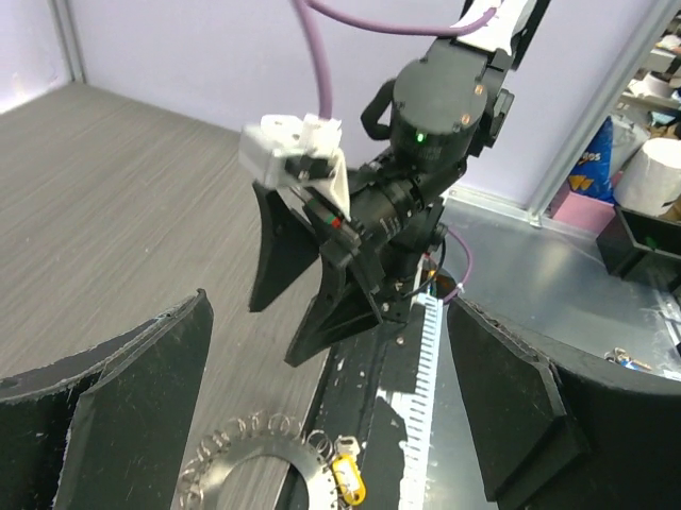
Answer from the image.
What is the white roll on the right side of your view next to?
A blue bag-like package
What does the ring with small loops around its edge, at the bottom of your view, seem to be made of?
It seems to be made of shiny metal.
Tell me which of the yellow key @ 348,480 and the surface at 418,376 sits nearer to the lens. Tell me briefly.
The yellow key @ 348,480.
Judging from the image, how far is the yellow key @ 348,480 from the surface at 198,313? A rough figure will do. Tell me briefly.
Around 35 cm.
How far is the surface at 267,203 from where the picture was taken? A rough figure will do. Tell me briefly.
I'd estimate 30 cm.
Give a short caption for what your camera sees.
Black robot arm over a workbench
